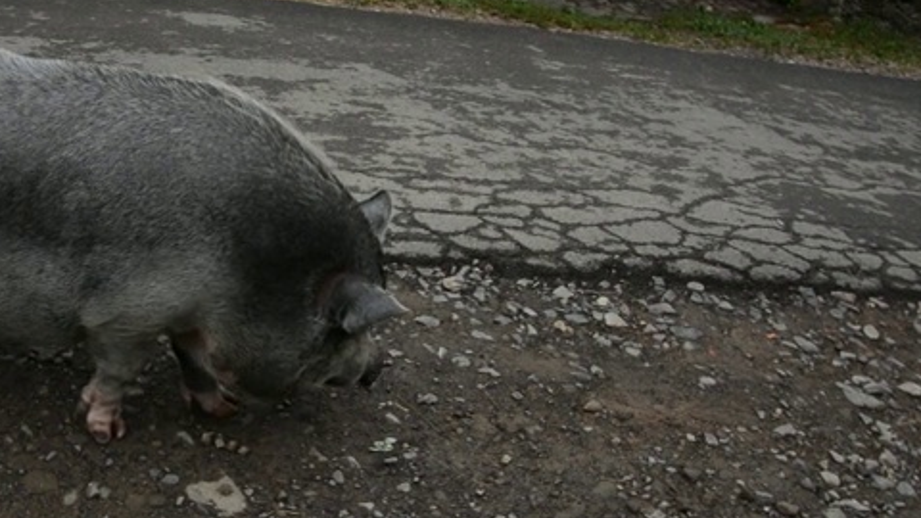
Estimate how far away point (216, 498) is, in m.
2.840
